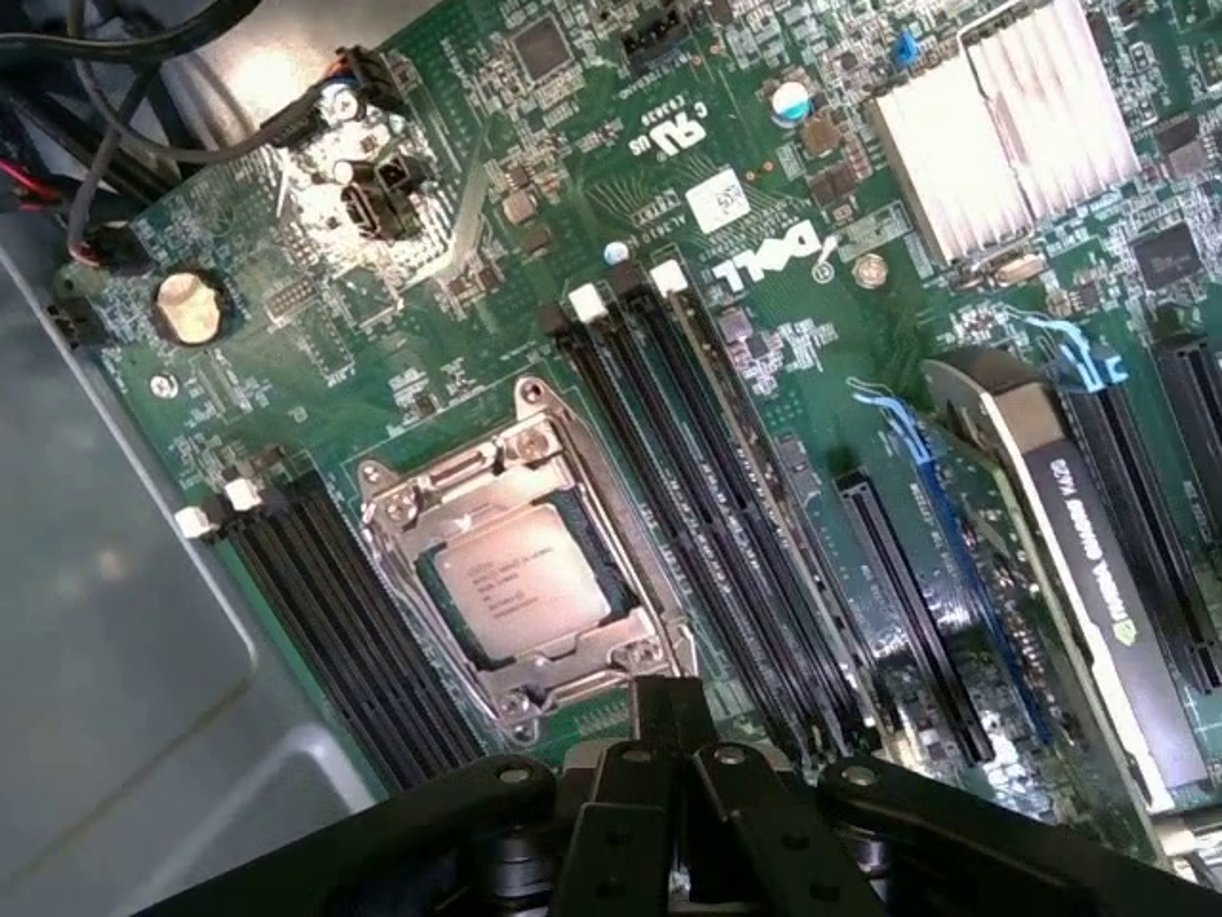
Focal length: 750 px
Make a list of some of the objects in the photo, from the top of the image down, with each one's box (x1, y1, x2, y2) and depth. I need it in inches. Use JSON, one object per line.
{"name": "black cable", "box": [0, 0, 262, 65], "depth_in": 6.2}
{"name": "green motherboard", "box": [55, 0, 1222, 860], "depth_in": 8.1}
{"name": "black cable", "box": [67, 0, 321, 164], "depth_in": 7.6}
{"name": "black cable", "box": [67, 69, 157, 258], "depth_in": 7.3}
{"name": "black PCIe slot", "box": [621, 283, 874, 749], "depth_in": 8.3}
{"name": "black PCIe slot", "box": [598, 317, 832, 739], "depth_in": 8.4}
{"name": "black PCIe slot", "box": [548, 319, 806, 760], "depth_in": 7.5}
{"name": "black RAM slot", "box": [1157, 334, 1222, 535], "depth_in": 6.8}
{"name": "silver CPU processor", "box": [359, 378, 695, 745], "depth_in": 8.4}
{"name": "black PCIe slot", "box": [1067, 386, 1222, 693], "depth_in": 7.1}
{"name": "black PCIe slot", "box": [838, 472, 993, 762], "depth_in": 7.7}
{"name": "black RAM slot", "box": [225, 474, 481, 791], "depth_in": 9.2}

